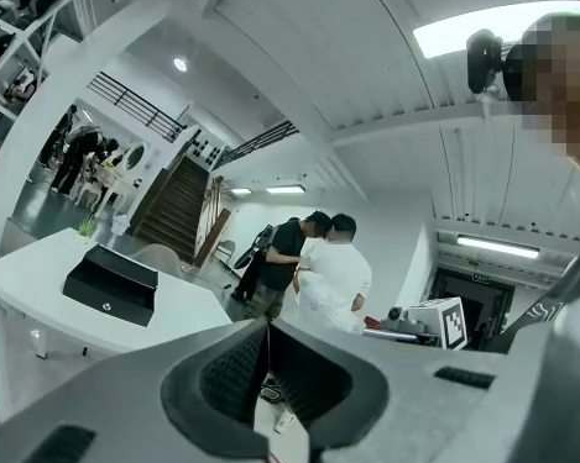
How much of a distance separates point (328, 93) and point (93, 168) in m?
3.640

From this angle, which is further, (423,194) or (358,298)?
(423,194)

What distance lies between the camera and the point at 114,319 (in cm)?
30.5

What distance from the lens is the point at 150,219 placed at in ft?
8.993

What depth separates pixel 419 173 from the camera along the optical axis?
2.079 metres

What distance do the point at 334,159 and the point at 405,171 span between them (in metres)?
0.913

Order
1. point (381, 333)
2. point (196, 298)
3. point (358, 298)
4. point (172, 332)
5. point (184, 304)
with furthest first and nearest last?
point (358, 298) > point (196, 298) > point (184, 304) > point (172, 332) > point (381, 333)

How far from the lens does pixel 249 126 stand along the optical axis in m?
5.384

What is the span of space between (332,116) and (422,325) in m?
2.276

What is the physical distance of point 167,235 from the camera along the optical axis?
9.468 ft

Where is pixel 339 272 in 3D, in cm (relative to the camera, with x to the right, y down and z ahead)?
(27.8, 22.7, 103.3)

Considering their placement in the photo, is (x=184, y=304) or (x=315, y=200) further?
(x=315, y=200)

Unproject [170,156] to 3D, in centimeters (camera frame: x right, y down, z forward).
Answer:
(-197.7, -128.5, 260.0)

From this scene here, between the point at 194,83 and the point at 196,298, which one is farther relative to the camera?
the point at 194,83

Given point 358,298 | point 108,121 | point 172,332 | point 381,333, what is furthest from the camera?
point 108,121

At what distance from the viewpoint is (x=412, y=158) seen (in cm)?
193.8

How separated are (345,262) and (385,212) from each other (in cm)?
190.8

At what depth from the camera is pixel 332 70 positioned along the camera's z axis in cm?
140.1

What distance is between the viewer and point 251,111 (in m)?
5.099

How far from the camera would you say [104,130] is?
3.240 m

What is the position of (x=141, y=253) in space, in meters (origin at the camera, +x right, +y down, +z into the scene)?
(-1.000, 0.157, 1.027)

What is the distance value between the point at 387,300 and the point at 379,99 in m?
2.130

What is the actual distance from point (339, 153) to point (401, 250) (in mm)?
1442
